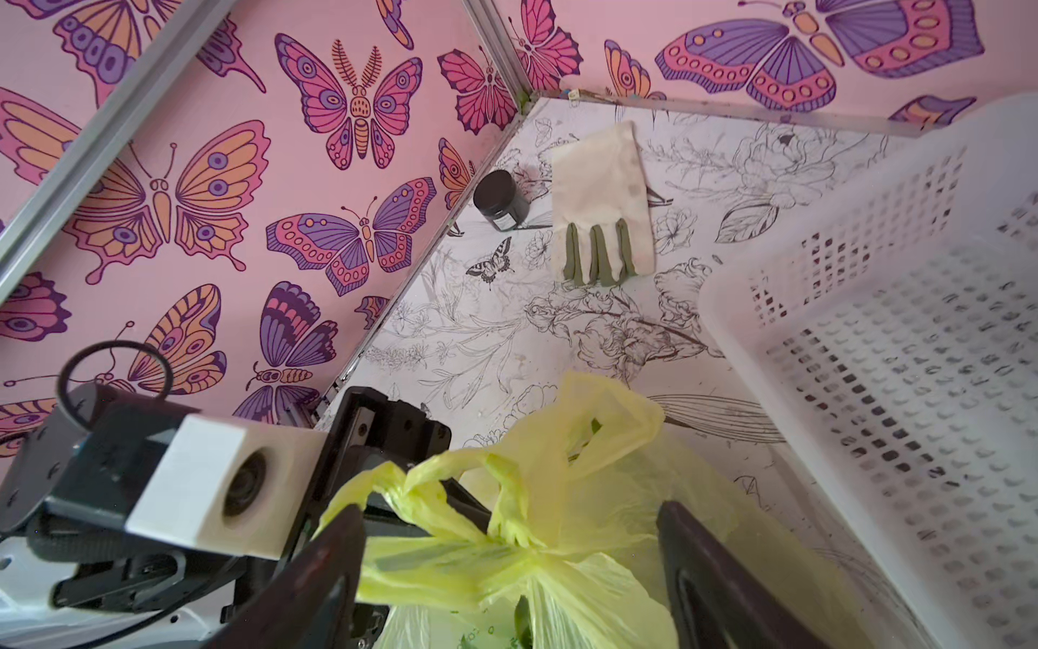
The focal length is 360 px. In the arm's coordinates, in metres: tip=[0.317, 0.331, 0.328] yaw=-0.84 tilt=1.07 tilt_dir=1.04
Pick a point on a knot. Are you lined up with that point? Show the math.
Knot: pixel (526, 542)
Going straight down, the gripper lands at: (676, 541)
Error right in the image ≈ -0.019 m
Error up in the image ≈ -0.003 m
Image right, in the arm's axes = (cos(yaw), sin(yaw)) = (cos(-0.84), sin(-0.84)) = (0.667, -0.745)
Image up, in the arm's axes = (-sin(yaw), cos(yaw)) = (0.745, 0.667)
Move = error right × image right + error up × image up = -0.019 × (0.667, -0.745) + (-0.003) × (0.745, 0.667) = (-0.015, 0.012) m
New position = tip + move = (0.317, 0.331) + (-0.015, 0.012) = (0.302, 0.343) m
Length of the move = √((-0.015)² + 0.012²) = 0.019 m
Lined up (within 0.02 m)? 0.019 < 0.02, so yes
